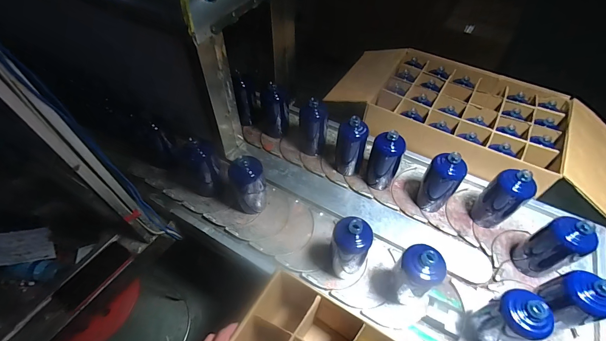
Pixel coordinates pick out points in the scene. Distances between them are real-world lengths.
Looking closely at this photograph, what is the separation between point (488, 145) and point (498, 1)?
1241 millimetres

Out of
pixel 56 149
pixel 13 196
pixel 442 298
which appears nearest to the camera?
pixel 56 149

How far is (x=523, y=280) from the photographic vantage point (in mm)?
695

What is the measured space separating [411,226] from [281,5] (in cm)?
71.3

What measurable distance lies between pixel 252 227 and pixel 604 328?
0.793m

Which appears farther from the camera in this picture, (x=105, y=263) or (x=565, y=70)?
(x=565, y=70)

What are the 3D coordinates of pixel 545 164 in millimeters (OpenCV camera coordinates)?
(682, -18, 837)

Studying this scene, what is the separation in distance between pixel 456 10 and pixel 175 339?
222.0cm

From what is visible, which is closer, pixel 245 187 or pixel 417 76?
pixel 245 187

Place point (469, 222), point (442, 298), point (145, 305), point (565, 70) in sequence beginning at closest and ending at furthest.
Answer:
point (442, 298) → point (469, 222) → point (145, 305) → point (565, 70)

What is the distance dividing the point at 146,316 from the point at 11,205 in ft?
2.019

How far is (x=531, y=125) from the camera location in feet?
2.811

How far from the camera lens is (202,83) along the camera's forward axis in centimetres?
71.4

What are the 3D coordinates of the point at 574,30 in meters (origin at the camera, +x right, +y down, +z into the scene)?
(1.253, -0.646, 1.372)

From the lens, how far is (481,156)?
82.3 centimetres

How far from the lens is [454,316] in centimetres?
64.8

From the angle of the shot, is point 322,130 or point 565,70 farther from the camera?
point 565,70

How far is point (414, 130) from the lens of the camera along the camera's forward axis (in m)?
0.905

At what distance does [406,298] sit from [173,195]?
657 millimetres

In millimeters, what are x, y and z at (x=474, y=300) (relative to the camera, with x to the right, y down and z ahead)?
(384, 292, 663)

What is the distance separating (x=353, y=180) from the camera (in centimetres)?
85.8

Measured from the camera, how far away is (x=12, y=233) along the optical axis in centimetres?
85.6

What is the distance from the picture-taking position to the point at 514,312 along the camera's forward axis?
1.644 feet
